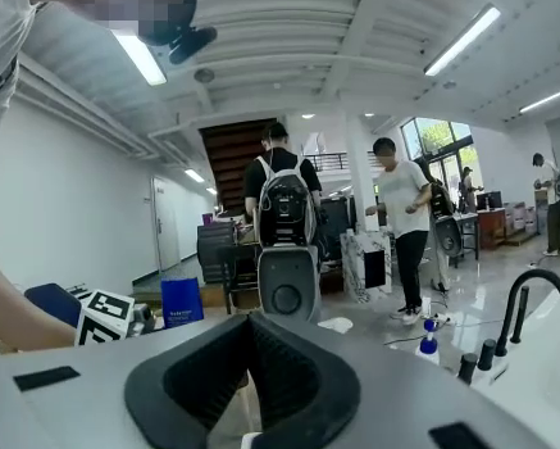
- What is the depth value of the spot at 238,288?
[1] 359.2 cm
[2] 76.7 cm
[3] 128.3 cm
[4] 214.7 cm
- 4
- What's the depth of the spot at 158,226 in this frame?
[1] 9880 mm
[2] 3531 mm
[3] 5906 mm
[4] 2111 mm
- 2
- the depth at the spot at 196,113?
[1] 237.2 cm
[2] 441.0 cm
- 1
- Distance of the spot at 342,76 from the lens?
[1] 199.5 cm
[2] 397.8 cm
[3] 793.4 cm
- 1
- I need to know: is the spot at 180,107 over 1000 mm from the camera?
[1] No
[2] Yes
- 2
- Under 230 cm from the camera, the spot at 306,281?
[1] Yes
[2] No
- 1
